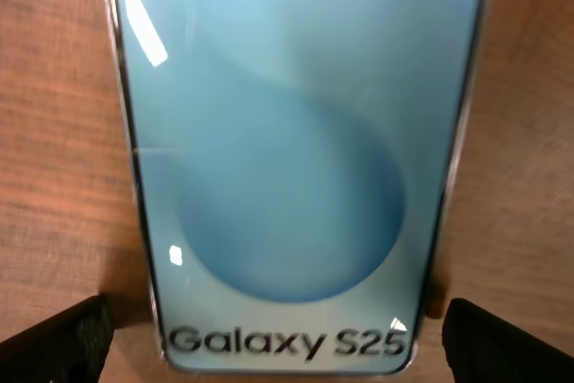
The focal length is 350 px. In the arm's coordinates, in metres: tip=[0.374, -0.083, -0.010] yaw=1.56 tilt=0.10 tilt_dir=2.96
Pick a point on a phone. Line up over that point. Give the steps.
Phone: at (296, 96)
Where the gripper would land: (279, 315)
Error right in the image: about 0.003 m
Error up in the image: about 0.059 m
Image right, in the arm's axes = (cos(yaw), sin(yaw)) = (cos(1.56), sin(1.56)) = (0.011, 1.000)
Image up, in the arm's axes = (-sin(yaw), cos(yaw)) = (-1.000, 0.011)
Move = error right * image right + error up * image up = 0.003 * (0.011, 1.000) + 0.059 * (-1.000, 0.011) = (-0.059, 0.004) m
Target = tip + move = (0.374, -0.083) + (-0.059, 0.004) = (0.315, -0.079) m
Length of the move = sqrt((-0.059)^2 + 0.004^2) = 0.059 m
Lined up already (within 0.02 m)? 0.059 >= 0.02, so no
